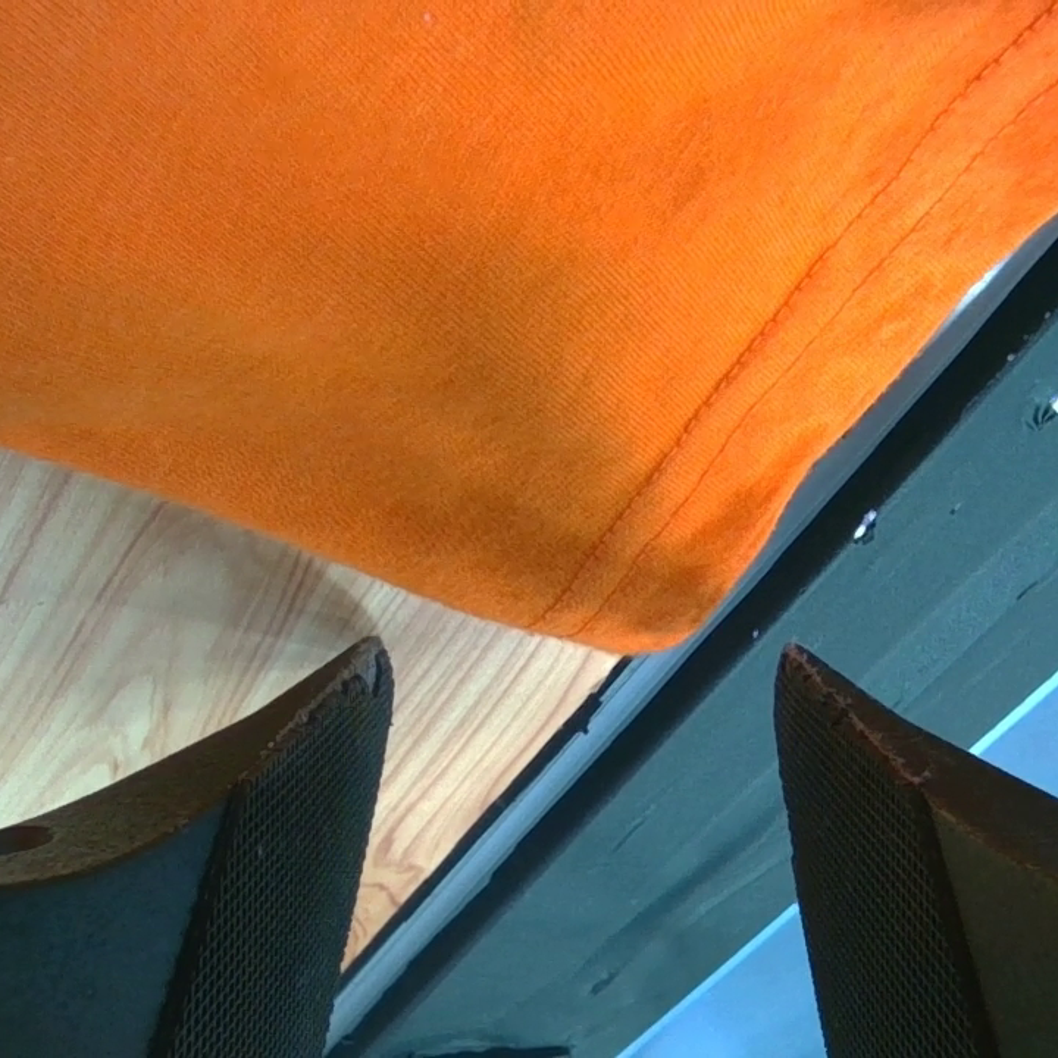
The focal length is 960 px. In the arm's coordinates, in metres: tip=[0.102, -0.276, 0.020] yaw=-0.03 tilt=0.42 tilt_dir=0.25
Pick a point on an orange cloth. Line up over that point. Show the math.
Orange cloth: pixel (456, 281)
Going straight down, the gripper lands at: (579, 660)
Gap right in the picture ≈ -0.013 m
Gap up in the picture ≈ 0.065 m
Picture right, in the arm's axes = (cos(yaw), sin(yaw)) = (cos(-0.03), sin(-0.03)) = (1.000, -0.030)
Picture up, in the arm's axes = (-sin(yaw), cos(yaw)) = (0.030, 1.000)
Move = gap right × picture right + gap up × picture up = -0.013 × (1.000, -0.030) + 0.065 × (0.030, 1.000) = (-0.011, 0.065) m
New position = tip + move = (0.102, -0.276) + (-0.011, 0.065) = (0.091, -0.211) m
Distance to move = √((-0.011)² + 0.065²) = 0.066 m
Already lined up (within 0.02 m)? 0.066 ≥ 0.02, so no
